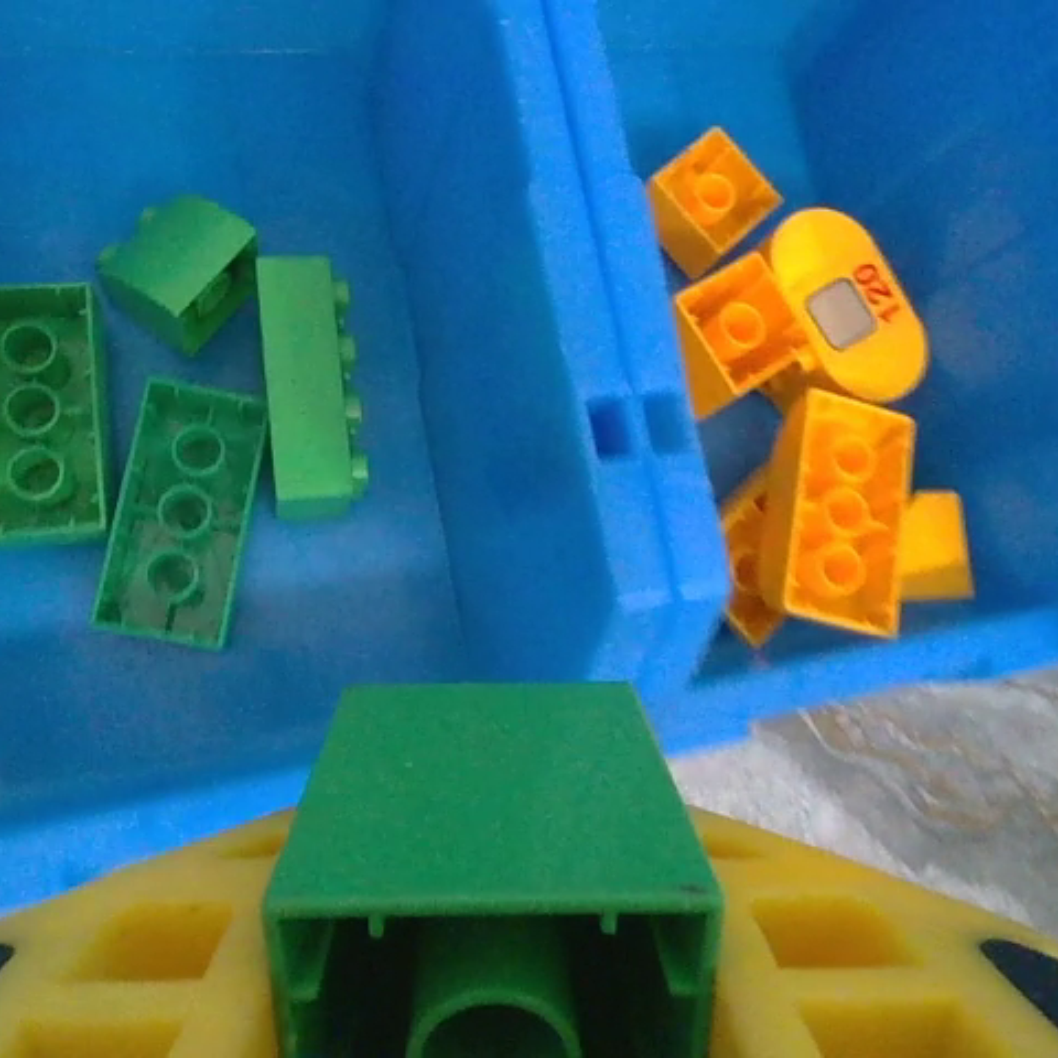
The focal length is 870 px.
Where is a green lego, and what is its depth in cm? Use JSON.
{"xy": [468, 904], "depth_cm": 6.0}
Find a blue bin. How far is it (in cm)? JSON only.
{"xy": [990, 133], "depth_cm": 22.5}
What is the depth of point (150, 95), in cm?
25.1
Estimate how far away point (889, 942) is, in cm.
6.7
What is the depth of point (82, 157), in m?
0.245
